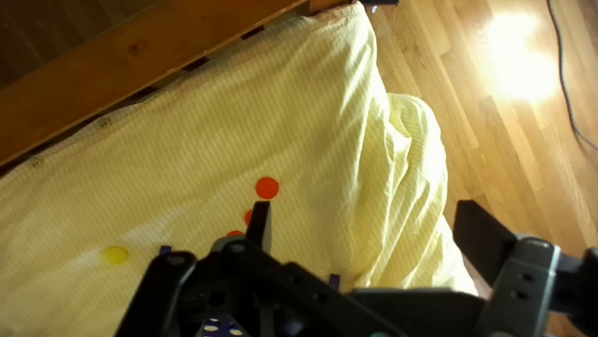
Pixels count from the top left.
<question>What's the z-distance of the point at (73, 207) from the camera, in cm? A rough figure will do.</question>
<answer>Approximately 49 cm.</answer>
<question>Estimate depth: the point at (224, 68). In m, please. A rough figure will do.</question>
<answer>The camera is 0.47 m from the point at (224, 68).</answer>
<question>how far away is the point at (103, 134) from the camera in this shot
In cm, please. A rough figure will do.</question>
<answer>I'd estimate 48 cm.</answer>
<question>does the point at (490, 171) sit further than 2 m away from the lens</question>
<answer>nope</answer>
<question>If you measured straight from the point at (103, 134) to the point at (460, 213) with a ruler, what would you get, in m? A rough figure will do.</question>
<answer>0.48 m or so.</answer>
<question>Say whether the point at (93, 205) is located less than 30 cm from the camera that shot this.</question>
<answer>nope</answer>
